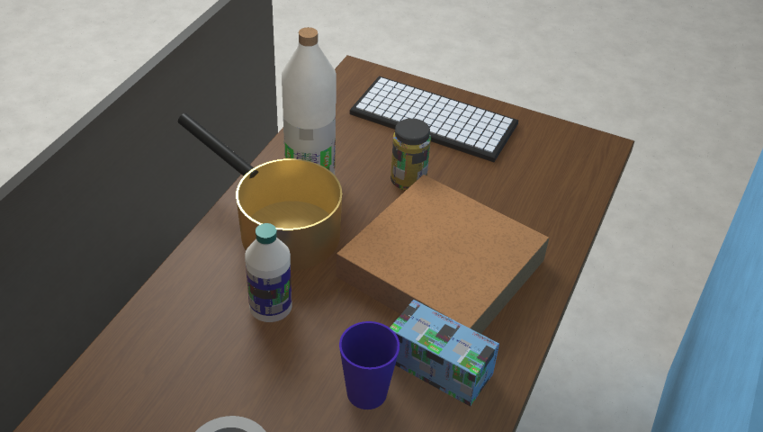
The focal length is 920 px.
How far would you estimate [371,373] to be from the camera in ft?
4.032

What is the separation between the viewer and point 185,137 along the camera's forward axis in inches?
71.02

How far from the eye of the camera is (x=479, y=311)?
1.374 metres

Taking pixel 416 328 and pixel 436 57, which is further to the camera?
pixel 436 57

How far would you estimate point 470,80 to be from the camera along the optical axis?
2966 mm

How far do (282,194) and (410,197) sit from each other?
0.225 meters

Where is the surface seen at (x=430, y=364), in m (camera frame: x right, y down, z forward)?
(0.070, 0.210, 1.311)

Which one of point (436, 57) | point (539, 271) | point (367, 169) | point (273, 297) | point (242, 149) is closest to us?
point (273, 297)

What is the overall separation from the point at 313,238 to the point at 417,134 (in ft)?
0.875

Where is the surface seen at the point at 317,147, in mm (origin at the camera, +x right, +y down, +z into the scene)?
(-107, -115, 1540)

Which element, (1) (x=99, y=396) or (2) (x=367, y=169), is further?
(2) (x=367, y=169)

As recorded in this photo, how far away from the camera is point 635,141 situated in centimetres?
277.3

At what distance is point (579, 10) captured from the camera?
10.850ft

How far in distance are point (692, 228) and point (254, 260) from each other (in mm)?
1561

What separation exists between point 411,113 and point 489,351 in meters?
0.625

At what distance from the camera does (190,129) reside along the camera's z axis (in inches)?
61.57

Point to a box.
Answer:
(444, 352)

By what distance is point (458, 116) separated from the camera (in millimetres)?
1779
